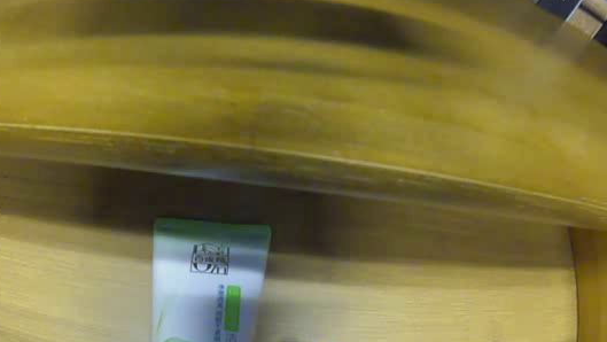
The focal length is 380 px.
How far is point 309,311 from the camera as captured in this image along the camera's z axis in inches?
6.65

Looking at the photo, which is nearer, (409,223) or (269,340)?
(269,340)

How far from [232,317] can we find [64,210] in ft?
0.37

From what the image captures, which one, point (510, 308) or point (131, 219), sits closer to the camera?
point (131, 219)

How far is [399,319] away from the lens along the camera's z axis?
0.582 ft

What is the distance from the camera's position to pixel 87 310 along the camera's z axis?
0.14 meters

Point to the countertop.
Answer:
[223, 71]

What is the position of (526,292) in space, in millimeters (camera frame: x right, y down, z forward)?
(152, 83, 204)

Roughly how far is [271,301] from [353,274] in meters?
0.05

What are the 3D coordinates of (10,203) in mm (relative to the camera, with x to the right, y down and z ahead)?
(-160, 17, 161)

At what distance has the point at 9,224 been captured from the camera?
6.10 inches

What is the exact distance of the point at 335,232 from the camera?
7.58 inches

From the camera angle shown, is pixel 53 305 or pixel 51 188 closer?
pixel 53 305

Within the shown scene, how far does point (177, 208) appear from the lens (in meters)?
0.18

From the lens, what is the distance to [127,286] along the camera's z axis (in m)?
0.16

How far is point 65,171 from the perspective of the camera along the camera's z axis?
17.7cm

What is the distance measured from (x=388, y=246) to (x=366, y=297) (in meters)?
0.04

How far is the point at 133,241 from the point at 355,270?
0.11 metres
